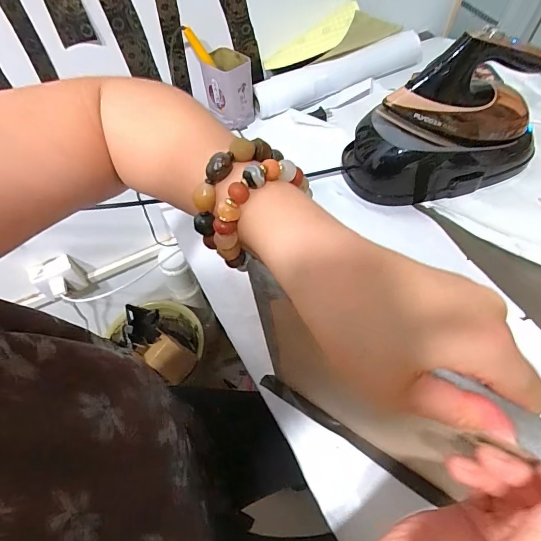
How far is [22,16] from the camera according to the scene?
521mm

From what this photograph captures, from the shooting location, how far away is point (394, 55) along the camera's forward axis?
2.457 ft

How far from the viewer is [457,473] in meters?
0.196

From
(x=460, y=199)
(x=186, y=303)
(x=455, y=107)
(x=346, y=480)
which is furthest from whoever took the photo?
(x=186, y=303)

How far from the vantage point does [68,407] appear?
22.4cm

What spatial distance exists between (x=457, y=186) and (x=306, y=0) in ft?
1.852

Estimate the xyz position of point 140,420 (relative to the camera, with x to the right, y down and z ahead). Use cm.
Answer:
(-9.2, 10.5, 26.6)

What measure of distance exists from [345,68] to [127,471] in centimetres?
75.6

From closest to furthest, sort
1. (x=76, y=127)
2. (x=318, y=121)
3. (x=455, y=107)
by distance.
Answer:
(x=76, y=127) → (x=455, y=107) → (x=318, y=121)

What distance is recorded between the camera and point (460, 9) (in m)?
0.868

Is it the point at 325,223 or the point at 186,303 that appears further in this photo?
the point at 186,303

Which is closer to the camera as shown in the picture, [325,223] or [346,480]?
[325,223]

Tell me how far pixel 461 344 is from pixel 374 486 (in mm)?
302

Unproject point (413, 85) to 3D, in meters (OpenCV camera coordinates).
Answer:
(0.192, -0.246, 0.505)

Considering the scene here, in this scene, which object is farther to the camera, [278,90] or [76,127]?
[278,90]

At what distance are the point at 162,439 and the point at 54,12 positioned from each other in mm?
606

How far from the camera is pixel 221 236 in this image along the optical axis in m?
0.204

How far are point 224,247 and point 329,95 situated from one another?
24.92 inches

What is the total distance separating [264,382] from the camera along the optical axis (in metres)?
0.441

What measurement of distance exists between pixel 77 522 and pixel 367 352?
0.592ft

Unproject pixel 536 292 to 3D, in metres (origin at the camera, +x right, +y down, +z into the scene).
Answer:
(0.356, 0.029, 0.507)

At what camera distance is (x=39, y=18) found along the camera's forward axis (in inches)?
20.97

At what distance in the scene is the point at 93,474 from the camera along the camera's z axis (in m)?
0.220
